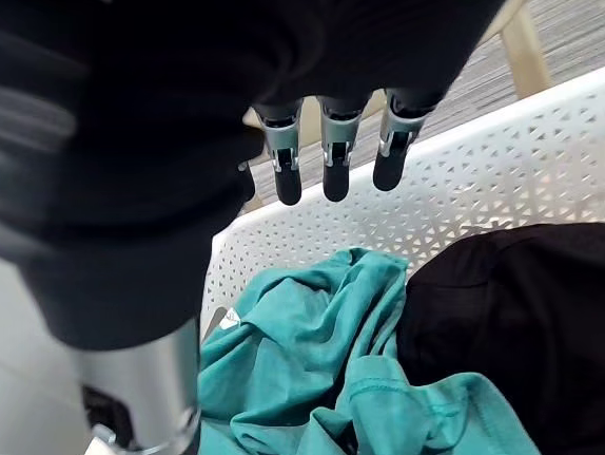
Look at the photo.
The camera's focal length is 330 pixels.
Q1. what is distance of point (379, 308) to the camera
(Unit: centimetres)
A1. Approx. 24.6 centimetres

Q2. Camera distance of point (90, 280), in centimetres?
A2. Approx. 5.8 centimetres

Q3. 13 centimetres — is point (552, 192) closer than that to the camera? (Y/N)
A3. N

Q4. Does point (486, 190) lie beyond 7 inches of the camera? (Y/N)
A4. Y

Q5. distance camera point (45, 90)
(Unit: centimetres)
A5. Approx. 4.6 centimetres

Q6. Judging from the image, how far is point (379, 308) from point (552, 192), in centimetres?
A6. Approx. 17.1 centimetres

